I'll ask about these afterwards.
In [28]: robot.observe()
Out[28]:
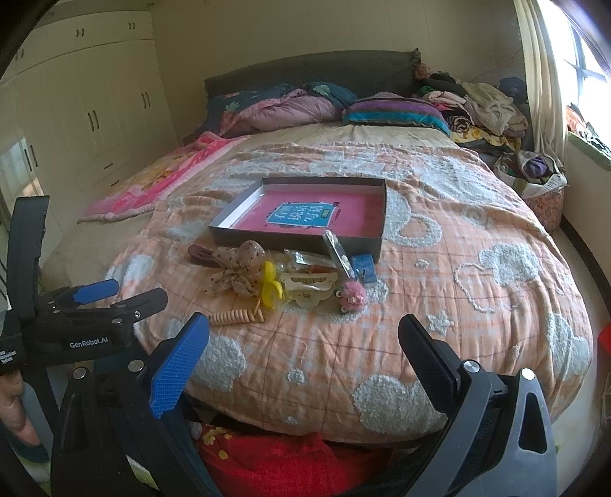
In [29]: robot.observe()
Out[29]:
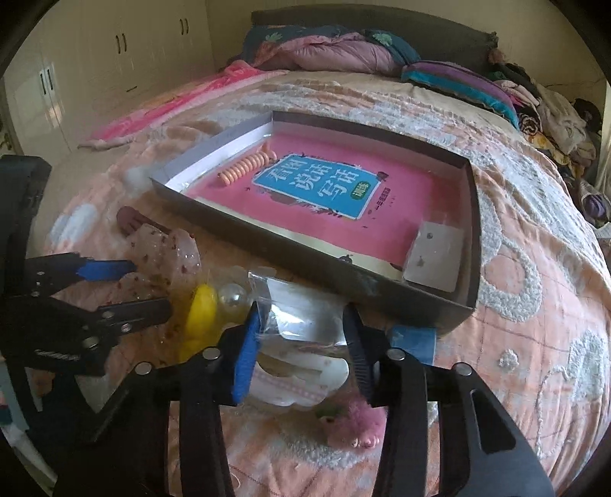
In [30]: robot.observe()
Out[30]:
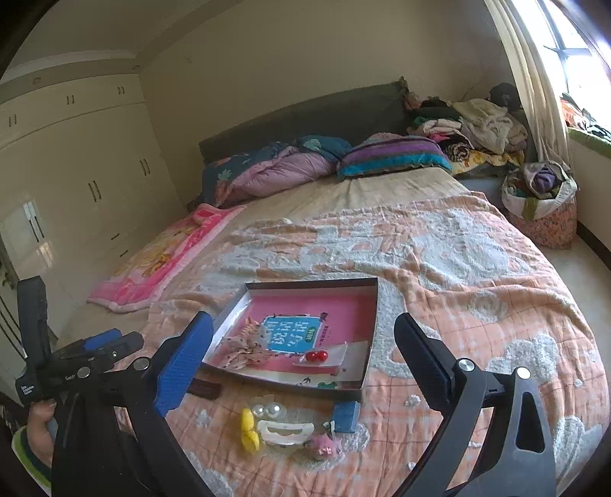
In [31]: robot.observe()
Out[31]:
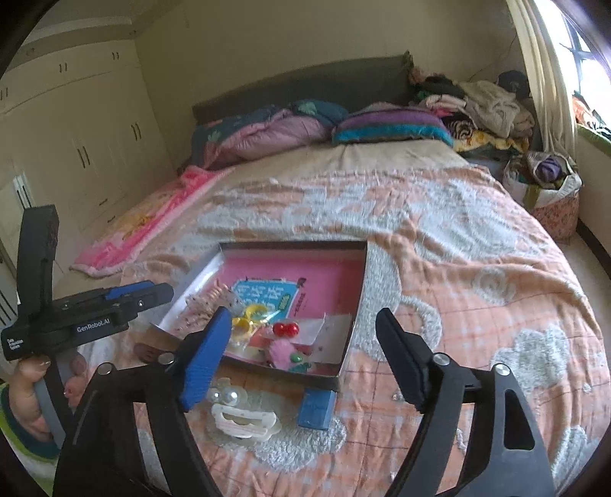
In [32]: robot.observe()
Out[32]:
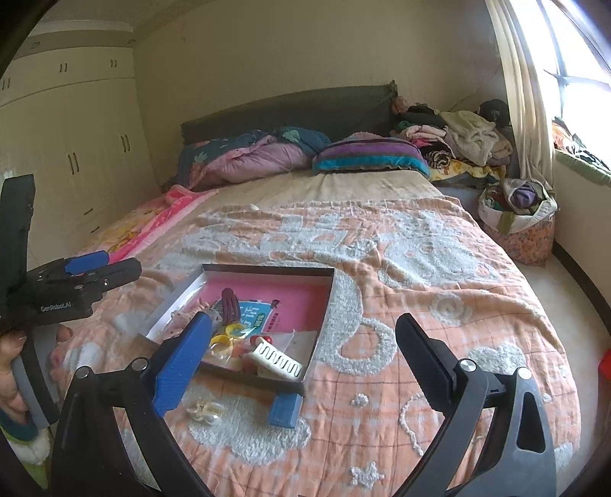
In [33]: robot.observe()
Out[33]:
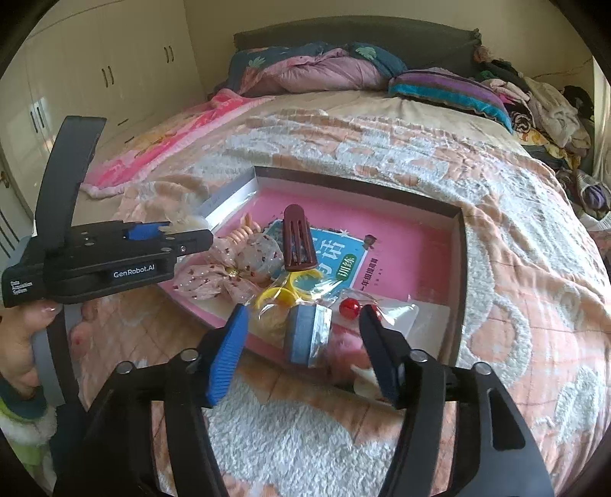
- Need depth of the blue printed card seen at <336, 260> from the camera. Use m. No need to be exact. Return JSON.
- {"estimate_m": 0.24}
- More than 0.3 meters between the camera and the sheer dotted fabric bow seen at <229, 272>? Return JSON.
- {"estimate": false}
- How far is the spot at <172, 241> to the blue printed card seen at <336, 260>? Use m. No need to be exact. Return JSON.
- {"estimate_m": 0.15}
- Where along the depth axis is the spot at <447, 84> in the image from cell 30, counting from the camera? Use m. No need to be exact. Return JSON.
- {"estimate_m": 1.45}
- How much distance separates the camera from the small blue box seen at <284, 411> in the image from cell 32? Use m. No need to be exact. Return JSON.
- {"estimate_m": 0.22}
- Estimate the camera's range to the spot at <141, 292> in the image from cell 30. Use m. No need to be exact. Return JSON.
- {"estimate_m": 0.72}
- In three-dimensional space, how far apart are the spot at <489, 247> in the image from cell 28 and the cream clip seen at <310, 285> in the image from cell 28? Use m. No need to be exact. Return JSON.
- {"estimate_m": 0.31}
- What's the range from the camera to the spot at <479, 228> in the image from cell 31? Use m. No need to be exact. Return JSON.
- {"estimate_m": 0.36}
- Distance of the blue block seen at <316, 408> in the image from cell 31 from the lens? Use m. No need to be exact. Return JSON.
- {"estimate_m": 0.19}
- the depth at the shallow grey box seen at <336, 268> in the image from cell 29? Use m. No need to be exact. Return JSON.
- {"estimate_m": 0.13}
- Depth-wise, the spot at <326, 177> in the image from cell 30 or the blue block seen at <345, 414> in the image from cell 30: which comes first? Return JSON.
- {"estimate": "blue block seen at <345, 414> in the image from cell 30"}
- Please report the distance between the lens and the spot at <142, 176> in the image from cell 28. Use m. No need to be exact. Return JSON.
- {"estimate_m": 1.07}
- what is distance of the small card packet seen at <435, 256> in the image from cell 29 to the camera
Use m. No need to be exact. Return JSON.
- {"estimate_m": 0.15}
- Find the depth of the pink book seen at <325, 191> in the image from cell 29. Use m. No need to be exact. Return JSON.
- {"estimate_m": 0.23}
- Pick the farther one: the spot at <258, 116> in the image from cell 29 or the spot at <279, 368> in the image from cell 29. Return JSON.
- {"estimate": "spot at <258, 116> in the image from cell 29"}
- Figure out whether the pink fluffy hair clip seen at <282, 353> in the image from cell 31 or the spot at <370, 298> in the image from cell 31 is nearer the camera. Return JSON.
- {"estimate": "pink fluffy hair clip seen at <282, 353> in the image from cell 31"}
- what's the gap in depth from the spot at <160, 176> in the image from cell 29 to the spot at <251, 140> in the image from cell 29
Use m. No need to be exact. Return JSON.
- {"estimate_m": 0.10}
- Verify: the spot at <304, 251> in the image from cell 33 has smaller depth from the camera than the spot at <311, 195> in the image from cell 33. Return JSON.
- {"estimate": true}
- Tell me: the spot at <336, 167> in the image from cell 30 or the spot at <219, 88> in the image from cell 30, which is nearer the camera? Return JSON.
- {"estimate": "spot at <336, 167> in the image from cell 30"}
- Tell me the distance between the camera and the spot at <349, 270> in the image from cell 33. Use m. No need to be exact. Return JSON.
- {"estimate_m": 0.23}
